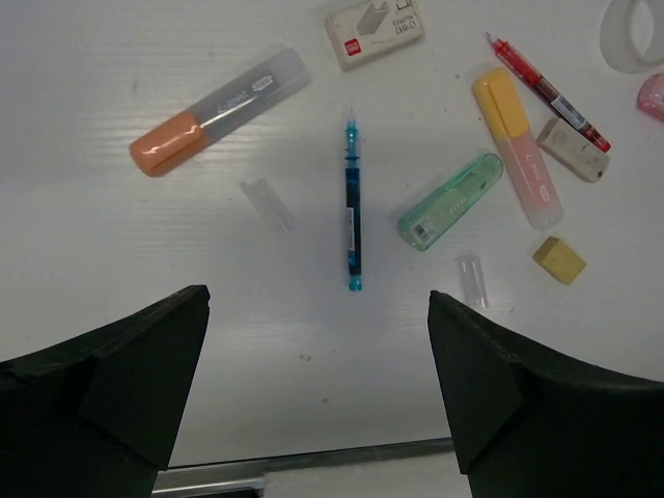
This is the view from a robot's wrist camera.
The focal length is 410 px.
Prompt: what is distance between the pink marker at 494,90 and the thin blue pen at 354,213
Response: 12.0 cm

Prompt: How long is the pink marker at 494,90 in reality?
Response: 11.7 cm

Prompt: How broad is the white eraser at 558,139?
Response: 2.3 cm

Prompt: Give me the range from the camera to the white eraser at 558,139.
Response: 27.9 cm

